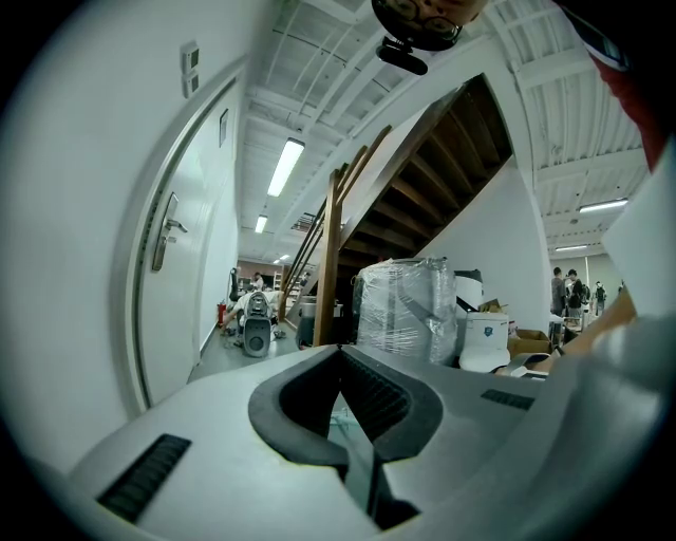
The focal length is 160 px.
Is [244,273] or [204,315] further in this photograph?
[244,273]

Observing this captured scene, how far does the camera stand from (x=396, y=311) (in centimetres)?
117.2

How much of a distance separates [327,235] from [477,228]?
2116 mm

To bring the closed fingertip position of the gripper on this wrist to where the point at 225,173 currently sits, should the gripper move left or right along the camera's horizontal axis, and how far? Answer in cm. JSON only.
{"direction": "left", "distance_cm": 136.4}

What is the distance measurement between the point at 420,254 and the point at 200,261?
9.835ft

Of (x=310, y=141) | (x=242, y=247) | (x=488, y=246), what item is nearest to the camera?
(x=488, y=246)

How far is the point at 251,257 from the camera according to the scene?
4.779m

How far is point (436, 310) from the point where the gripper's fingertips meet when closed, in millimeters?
1218

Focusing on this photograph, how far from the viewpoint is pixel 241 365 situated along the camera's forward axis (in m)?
1.466

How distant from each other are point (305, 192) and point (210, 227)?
2.075m

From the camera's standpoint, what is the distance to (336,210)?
216.0 cm

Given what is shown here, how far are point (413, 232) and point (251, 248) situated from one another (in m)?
4.667

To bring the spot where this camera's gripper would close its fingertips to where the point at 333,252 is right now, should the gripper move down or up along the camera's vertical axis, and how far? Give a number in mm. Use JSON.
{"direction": "up", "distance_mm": 278}

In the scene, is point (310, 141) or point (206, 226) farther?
point (310, 141)

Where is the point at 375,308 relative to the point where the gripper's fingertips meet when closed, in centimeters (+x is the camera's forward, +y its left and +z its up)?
(121.0, -29.4, -27.5)

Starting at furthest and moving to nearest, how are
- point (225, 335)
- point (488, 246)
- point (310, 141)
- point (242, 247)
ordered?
point (242, 247) > point (225, 335) > point (310, 141) > point (488, 246)

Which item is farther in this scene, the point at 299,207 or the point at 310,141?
the point at 299,207

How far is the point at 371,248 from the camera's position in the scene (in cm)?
235.7

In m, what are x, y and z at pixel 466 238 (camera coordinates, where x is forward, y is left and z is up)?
(1.937, -1.821, 0.448)

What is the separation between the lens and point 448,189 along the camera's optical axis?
1.799 metres

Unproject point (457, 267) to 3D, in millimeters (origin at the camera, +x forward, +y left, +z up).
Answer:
(1981, -1679, 21)

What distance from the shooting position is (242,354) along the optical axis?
173.5cm

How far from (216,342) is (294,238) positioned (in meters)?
3.777

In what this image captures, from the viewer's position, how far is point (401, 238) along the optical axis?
239.8 cm

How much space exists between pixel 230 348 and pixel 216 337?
0.500m

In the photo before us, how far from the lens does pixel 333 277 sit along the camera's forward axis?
2017 millimetres

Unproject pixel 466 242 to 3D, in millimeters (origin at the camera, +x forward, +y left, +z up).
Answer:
(1927, -1806, 384)
